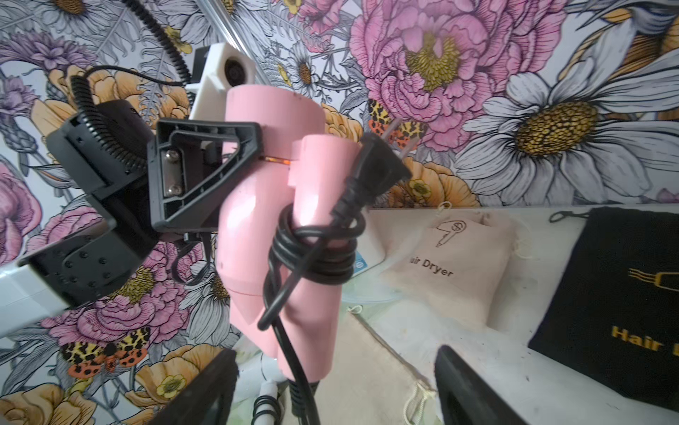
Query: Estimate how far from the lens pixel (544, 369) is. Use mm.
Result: It's about 287 mm away.
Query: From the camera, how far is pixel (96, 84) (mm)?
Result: I'd say 526 mm.
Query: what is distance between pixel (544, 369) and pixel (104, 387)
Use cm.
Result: Just about 82.6 cm.
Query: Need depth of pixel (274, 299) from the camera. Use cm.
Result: I'd say 12.8 cm.
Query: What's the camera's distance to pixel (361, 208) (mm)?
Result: Maybe 120 mm.
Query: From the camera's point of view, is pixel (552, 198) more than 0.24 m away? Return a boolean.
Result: true
